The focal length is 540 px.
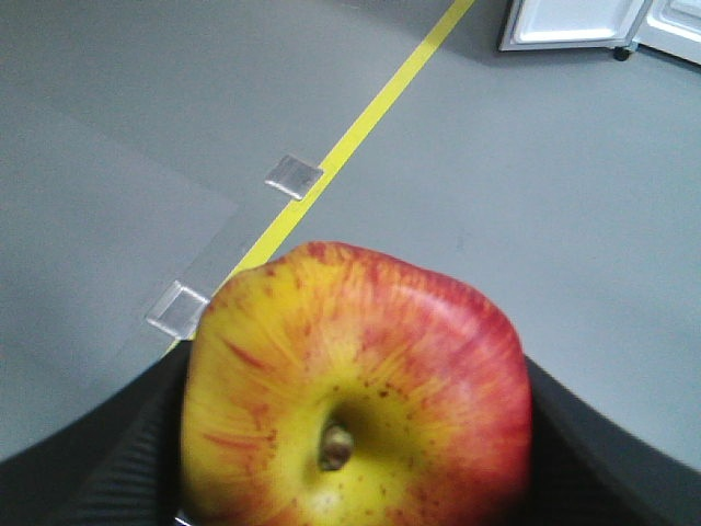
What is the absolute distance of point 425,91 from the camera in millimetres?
1589

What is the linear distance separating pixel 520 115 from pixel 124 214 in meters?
1.10

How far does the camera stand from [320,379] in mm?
100

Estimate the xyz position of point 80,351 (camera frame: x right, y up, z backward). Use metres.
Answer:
(-0.588, -0.233, -1.177)

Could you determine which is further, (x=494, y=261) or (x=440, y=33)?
(x=440, y=33)

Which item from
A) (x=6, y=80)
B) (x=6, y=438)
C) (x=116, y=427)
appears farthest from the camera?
(x=6, y=80)

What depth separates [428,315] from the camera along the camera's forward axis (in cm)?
10.3

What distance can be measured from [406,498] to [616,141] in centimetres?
158.0

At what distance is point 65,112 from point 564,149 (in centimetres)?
139.8

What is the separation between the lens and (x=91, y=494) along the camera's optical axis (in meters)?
0.07

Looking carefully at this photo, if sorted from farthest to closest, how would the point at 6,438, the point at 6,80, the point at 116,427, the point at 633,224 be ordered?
1. the point at 6,80
2. the point at 633,224
3. the point at 6,438
4. the point at 116,427

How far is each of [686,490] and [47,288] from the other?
55.11 inches

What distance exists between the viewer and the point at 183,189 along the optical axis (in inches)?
55.28

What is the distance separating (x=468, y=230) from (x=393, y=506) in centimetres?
126.6

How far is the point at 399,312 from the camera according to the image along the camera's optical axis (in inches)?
4.03

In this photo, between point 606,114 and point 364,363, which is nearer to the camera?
point 364,363

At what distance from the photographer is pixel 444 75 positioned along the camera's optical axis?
1.62 meters

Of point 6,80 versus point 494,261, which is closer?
point 494,261

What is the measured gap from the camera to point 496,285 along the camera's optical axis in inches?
49.28

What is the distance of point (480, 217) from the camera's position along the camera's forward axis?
1.35 metres

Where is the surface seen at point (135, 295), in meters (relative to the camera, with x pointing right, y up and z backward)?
(-0.498, -0.119, -1.246)

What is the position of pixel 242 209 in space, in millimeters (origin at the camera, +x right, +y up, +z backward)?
(-277, 87, -1368)

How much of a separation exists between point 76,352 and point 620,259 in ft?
4.11
